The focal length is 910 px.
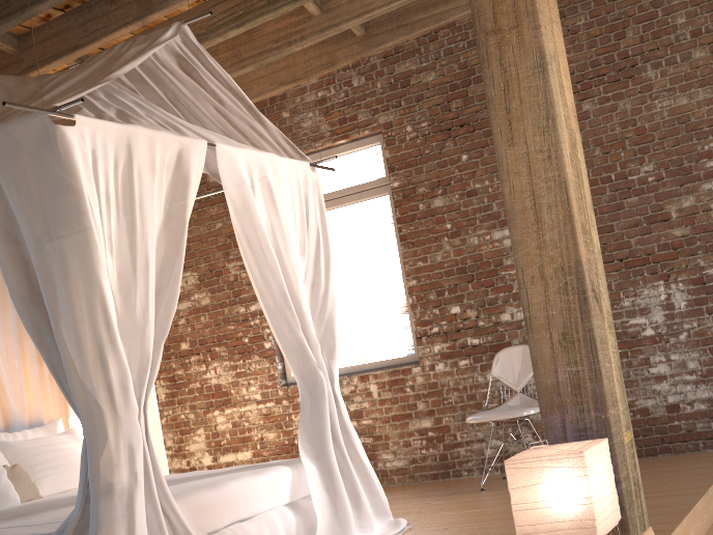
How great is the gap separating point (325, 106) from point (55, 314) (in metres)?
3.97

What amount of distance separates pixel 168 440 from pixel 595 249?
533 centimetres

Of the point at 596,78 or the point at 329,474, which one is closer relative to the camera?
the point at 329,474

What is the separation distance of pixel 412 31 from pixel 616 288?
8.00 feet

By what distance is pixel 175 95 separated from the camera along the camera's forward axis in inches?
195

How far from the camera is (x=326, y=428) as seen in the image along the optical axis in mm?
4822

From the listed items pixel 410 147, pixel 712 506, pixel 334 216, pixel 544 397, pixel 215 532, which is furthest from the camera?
pixel 334 216

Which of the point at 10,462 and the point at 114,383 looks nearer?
the point at 114,383

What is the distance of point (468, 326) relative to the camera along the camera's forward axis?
6.62 m

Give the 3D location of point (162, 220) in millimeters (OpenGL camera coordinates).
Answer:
(-842, 204, -4140)

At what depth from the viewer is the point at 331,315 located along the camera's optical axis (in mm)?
5003

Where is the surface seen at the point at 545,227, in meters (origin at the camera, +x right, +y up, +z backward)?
(0.75, 0.16, -3.59)

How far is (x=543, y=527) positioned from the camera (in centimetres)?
319

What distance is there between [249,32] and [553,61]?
3.67 m

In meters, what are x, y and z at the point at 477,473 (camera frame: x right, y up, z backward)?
(0.88, -1.50, -6.57)

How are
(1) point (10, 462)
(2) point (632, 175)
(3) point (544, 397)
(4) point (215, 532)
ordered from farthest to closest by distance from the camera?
1. (2) point (632, 175)
2. (1) point (10, 462)
3. (4) point (215, 532)
4. (3) point (544, 397)

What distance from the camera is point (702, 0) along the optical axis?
19.0 feet

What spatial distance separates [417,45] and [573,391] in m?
4.00

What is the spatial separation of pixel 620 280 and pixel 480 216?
114 cm

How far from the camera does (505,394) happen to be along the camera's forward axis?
6.26 metres

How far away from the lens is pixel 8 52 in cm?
632

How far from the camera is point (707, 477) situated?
4.83m

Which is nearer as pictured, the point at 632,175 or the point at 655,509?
the point at 655,509
